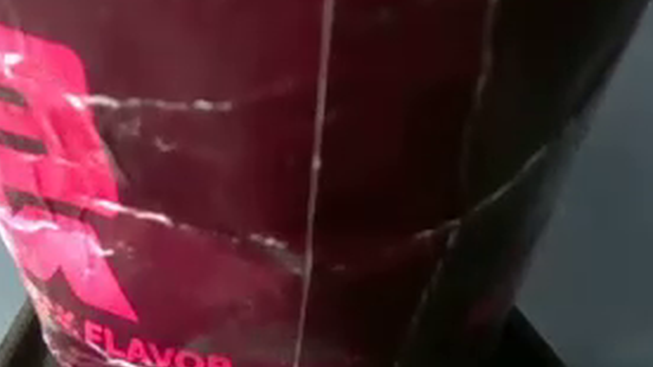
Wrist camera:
Say which is nearer to the lens: the surface at (171, 344) or the surface at (621, 176). Return JSON.
Answer: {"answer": "surface at (171, 344)"}
I need the actual distance from the surface at (419, 346) to the surface at (136, 335), not the on-screen one. Measure in cm. Return JSON.
Answer: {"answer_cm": 2.5}
Find out if the surface at (469, 282) is farther than 9 cm from the camera
Return JSON.
Answer: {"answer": false}
How far back is the surface at (419, 346) relative to the surface at (176, 55), as seen by the camera in cm? Return JSON.
Answer: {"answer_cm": 2.3}
Estimate the distance between the camera and the surface at (218, 297). Measure in cm. Return JSON.
Answer: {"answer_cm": 5.9}
How far is the surface at (136, 335) from where the picture was taken in cm? Return JSON.
Answer: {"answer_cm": 6.4}
